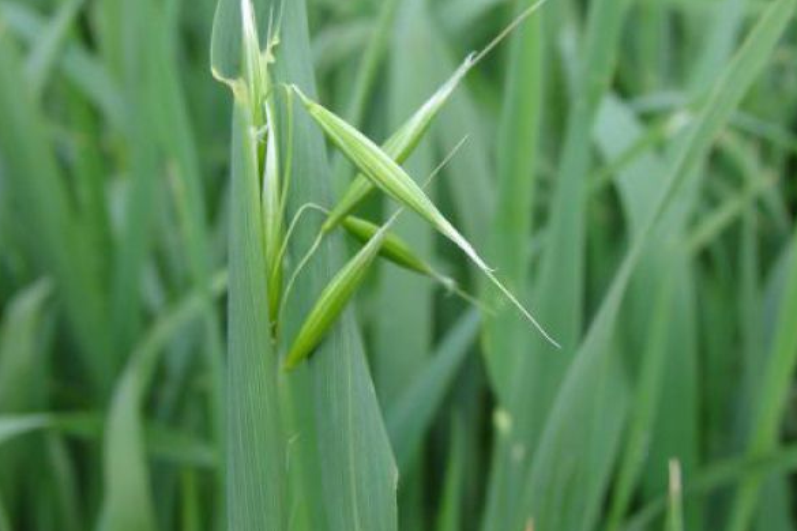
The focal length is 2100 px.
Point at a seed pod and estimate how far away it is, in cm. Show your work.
Pixel: (399, 188)
Endpoints: (296, 87), (557, 343)
Apparent size = √((557 − 296)² + (343 − 87)²) = 366 px
Real size ≈ 3.6 cm
Distance = focal length × real size ÷ apparent size = 2100 × 3.6 ÷ 366 = 20.7 cm
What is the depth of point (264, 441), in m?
0.21
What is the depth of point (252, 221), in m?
0.21
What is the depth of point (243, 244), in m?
0.21
